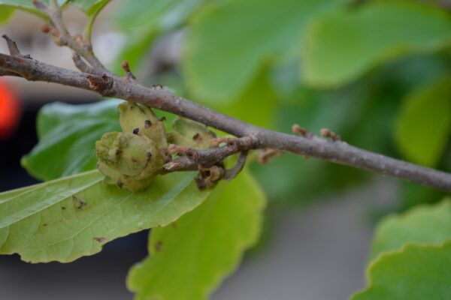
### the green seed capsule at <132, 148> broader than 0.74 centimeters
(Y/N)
Y.

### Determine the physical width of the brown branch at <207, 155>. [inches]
About 0.2 inches.

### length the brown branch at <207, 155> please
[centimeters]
About 2.5 centimeters.

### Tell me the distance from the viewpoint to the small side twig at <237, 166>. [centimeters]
About 27.1 centimeters.

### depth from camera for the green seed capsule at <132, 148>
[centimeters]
About 25.6 centimeters.

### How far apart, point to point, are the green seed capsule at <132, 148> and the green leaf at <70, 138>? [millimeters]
About 83 millimeters.

